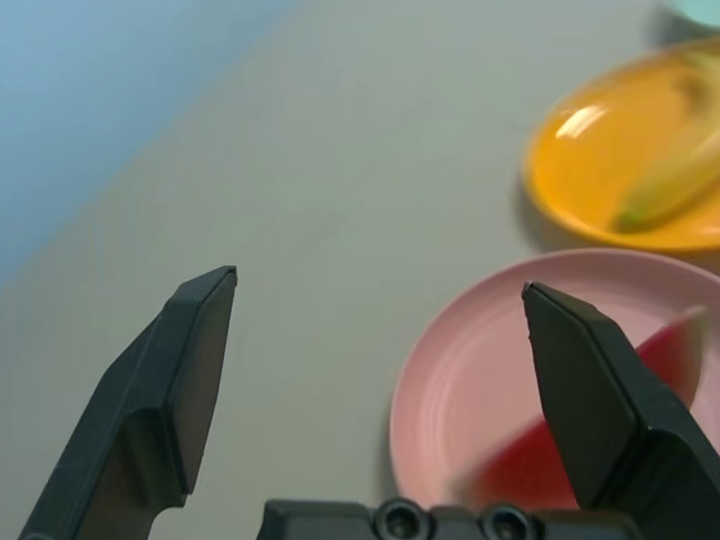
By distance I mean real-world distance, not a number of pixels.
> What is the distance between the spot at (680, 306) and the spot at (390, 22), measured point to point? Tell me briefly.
Approximately 62.6 cm.
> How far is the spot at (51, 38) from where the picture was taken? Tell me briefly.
Close to 64.1 cm.
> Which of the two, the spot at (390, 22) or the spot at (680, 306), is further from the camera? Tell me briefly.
Probably the spot at (390, 22).
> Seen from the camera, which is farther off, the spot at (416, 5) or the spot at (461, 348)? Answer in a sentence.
I'd go with the spot at (416, 5).
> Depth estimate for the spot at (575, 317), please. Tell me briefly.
Somewhere near 10.5 cm.
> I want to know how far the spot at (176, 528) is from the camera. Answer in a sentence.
It's 34.6 cm away.
